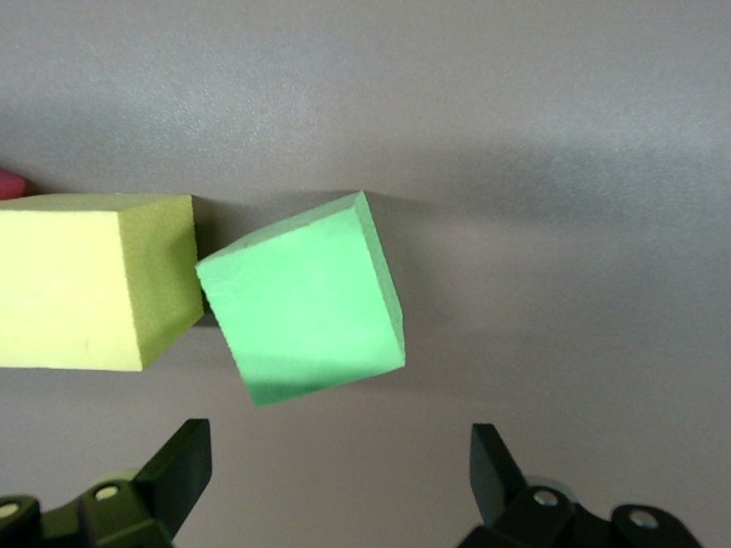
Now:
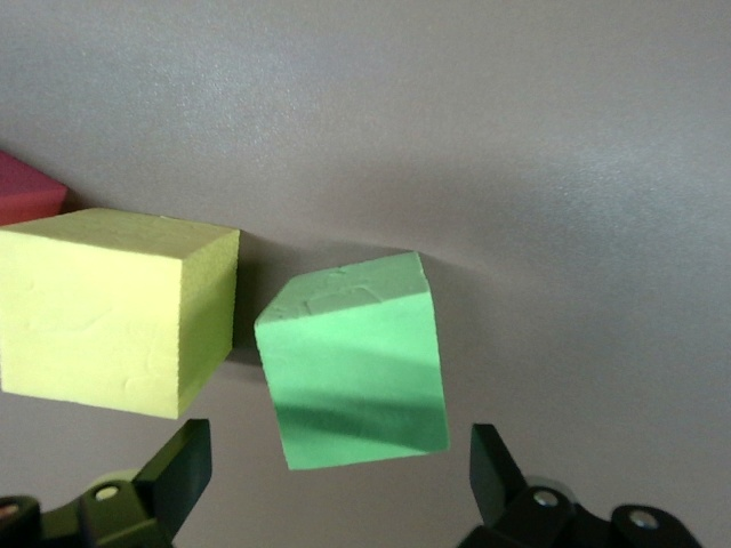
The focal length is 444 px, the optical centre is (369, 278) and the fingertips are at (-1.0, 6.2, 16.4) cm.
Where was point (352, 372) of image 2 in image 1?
[295, 298]
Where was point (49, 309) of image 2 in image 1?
[6, 279]
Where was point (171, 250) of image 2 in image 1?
[110, 208]
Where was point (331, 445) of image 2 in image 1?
[289, 376]
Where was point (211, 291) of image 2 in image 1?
[164, 251]
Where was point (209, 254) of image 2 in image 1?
[154, 212]
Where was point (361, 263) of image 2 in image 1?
[311, 209]
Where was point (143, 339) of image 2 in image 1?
[96, 297]
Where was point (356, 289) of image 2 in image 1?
[295, 224]
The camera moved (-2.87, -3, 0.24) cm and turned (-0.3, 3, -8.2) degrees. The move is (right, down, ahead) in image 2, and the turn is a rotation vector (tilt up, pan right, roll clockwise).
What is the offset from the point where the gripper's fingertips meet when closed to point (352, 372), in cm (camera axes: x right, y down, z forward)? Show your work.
In image 1: (295, 298)
Lens distortion: small
Without the rotation = (295, 298) rotated by (0.3, -3, 8.2) degrees = (269, 283)
Parallax in y = 283 - 372 = -89 px
Pixels from centre = 283 - 278 = 5 px
Depth = (focal length * move down - pixels from centre * move ahead) / parallax = (444 * (-3) - 5 * 0.24) / (-89) = (-1332 - 1.2) / (-89) = -1333.2 / (-89) = 15.0 cm
Right of the camera = (x - centre x) * depth / focal length = (352 - 369) * 15.0 / 444 = -0.6 cm
Down from the camera = (y - centre y) * depth / focal length = (372 - 278) * 15.0 / 444 = 3.2 cm
Offset = (right, down, depth) - fingertips = (-0.6, 3.2, 15.0) - (-1.0, 6.2, 16.4) = (0.4, -3.0, -1.4) cm
Between the fingers? no
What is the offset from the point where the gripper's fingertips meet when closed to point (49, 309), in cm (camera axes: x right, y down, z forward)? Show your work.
In image 1: (6, 279)
Lens distortion: small
Without the rotation = (6, 279) rotated by (0.3, -3, 8.2) degrees = (-31, 221)
Parallax in y = 221 - 309 = -88 px
Pixels from centre = 221 - 278 = -57 px
Depth = (focal length * move down - pixels from centre * move ahead) / parallax = (444 * (-3) - (-57) * 0.24) / (-88) = (-1332 - (-13.68)) / (-88) = -1318.32 / (-88) = 15.0 cm
Right of the camera = (x - centre x) * depth / focal length = (49 - 369) * 15.0 / 444 = -10.8 cm
Down from the camera = (y - centre y) * depth / focal length = (309 - 278) * 15.0 / 444 = 1.0 cm
Offset = (right, down, depth) - fingertips = (-10.8, 1.0, 15.0) - (-1.0, 6.2, 16.4) = (-9.8, -5.2, -1.4) cm
Between the fingers? no
